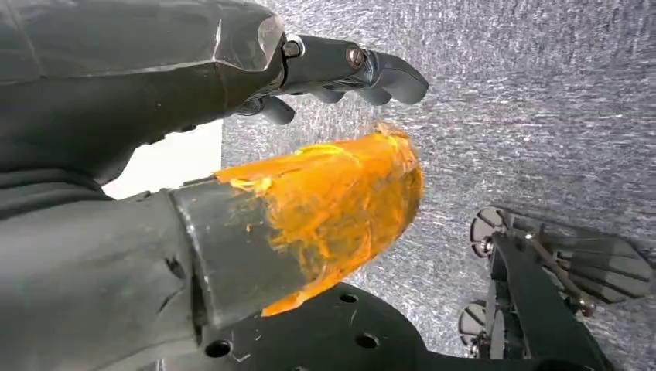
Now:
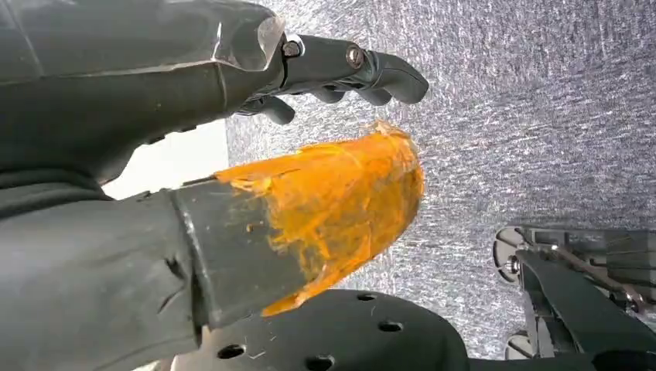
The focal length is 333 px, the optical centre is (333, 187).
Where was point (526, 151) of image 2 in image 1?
[527, 138]
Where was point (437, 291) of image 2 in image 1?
[410, 252]
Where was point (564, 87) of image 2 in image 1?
[582, 80]
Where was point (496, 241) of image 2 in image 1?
[476, 218]
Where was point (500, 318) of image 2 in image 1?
[463, 286]
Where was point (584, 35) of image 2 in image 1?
[621, 26]
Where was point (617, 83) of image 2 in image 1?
[637, 86]
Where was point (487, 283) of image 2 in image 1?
[459, 253]
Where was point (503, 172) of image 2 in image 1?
[499, 154]
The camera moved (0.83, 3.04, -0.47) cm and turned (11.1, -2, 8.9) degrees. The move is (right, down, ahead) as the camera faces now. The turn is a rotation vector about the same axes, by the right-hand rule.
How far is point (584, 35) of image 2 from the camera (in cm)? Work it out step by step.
In image 1: (621, 26)
Lens distortion: small
With the camera's turn undone = (621, 26) rotated by (-11.1, 2, -8.9) degrees = (595, 56)
Parallax in y = 56 - 35 = 21 px
Pixels from centre = 56 - 187 = -131 px
Depth = (focal length * move down - pixels from centre * move ahead) / parallax = (333 * 3.04 - (-131) * (-0.47)) / 21 = (1012.32 - 61.57) / 21 = 950.75 / 21 = 45.3 cm
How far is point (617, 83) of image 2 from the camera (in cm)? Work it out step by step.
In image 1: (637, 86)
Lens distortion: small
With the camera's turn undone = (637, 86) rotated by (-11.1, 2, -8.9) degrees = (628, 106)
Parallax in y = 106 - 83 = 23 px
Pixels from centre = 106 - 187 = -81 px
Depth = (focal length * move down - pixels from centre * move ahead) / parallax = (333 * 3.04 - (-81) * (-0.47)) / 23 = (1012.32 - 38.07) / 23 = 974.25 / 23 = 42.4 cm
